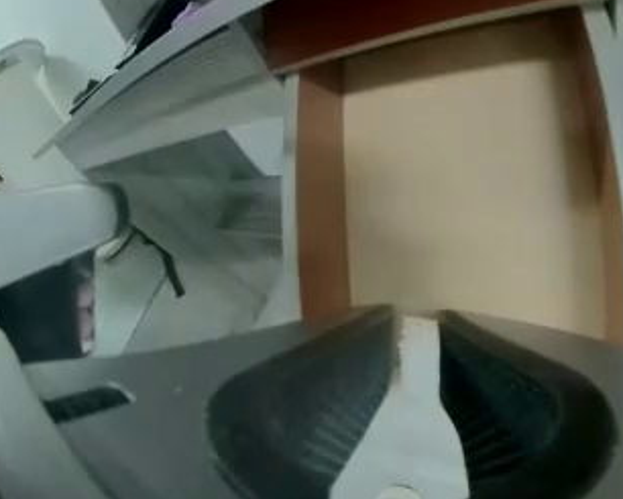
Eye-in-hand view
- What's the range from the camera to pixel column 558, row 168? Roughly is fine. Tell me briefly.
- Looks like 14 centimetres.
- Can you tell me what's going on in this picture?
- A wrist or hand-held camera looks past dark gripper jaws with a white piece between them, toward an empty open drawer with a pale bottom and reddish-brown sides, with white and grey surfaces to the left.
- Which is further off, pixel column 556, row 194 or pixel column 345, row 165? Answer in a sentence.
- The more distant is pixel column 345, row 165.
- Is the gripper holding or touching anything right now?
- A white, flat-looking piece between its jaws
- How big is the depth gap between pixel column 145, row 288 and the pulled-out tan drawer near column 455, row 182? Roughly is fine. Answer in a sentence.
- That's about 60 centimetres.
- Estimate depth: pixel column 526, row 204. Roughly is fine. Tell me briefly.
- Depth: 16 centimetres.
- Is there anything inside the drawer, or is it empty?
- It looks empty
